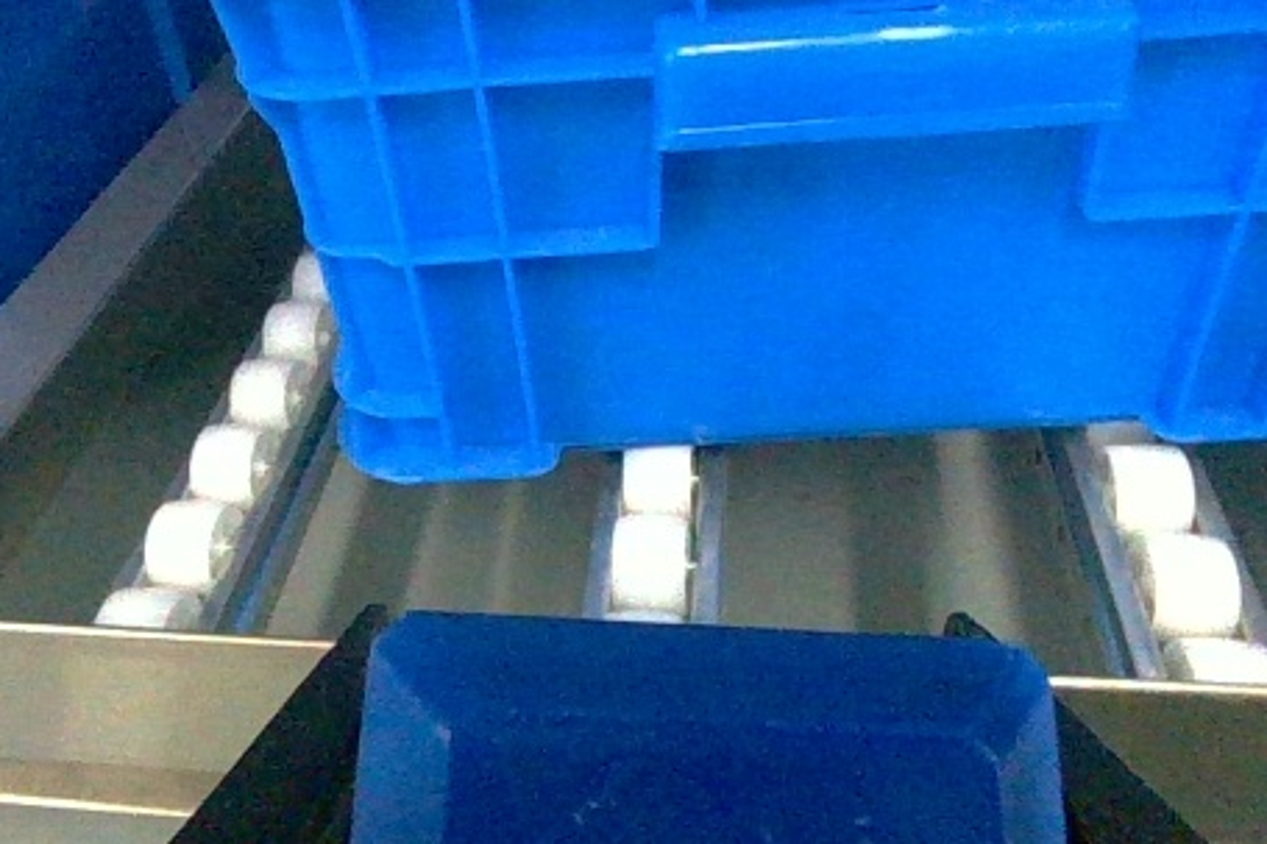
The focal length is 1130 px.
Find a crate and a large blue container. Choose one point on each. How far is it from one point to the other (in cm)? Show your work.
Crate: pixel (817, 48), depth ~ 23.8 cm
Large blue container: pixel (625, 814), depth ~ 6.2 cm
Offset across the image ~ 10.4 cm
Depth offset = 23.8 - 6.2 = 17.6 cm
Total distance = sqrt(offset across the image**2 + depth offset**2) = sqrt(10.4**2 + 17.6**2) = 20.4 cm
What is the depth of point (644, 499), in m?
0.34
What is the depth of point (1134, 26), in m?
0.23
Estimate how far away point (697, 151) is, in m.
0.27
